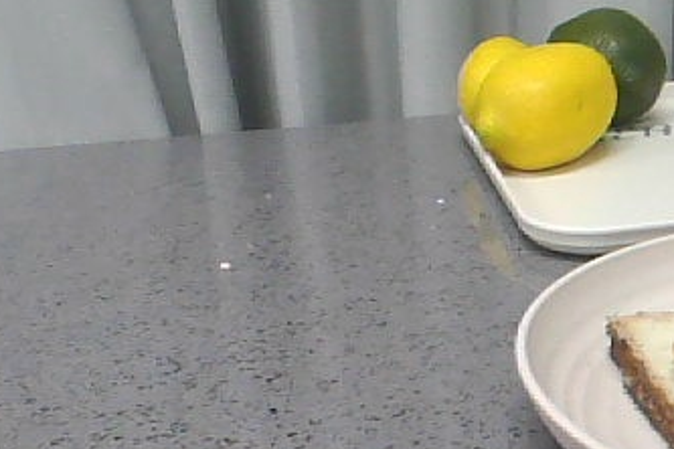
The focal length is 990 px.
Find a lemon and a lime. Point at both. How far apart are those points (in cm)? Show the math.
Lemon: at (470, 77), depth ≈ 57.2 cm
Lime: at (616, 33), depth ≈ 56.9 cm
Gap in the image plane ≈ 8.6 cm
Depth gap = 57.2 − 56.9 = 0.3 cm
Straight-line distance = √(gap in the image plane² + depth gap²) = √(8.6² + 0.3²) = 8.6 cm
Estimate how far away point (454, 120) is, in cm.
66.4
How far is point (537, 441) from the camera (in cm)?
28.7
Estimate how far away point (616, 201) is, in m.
0.477
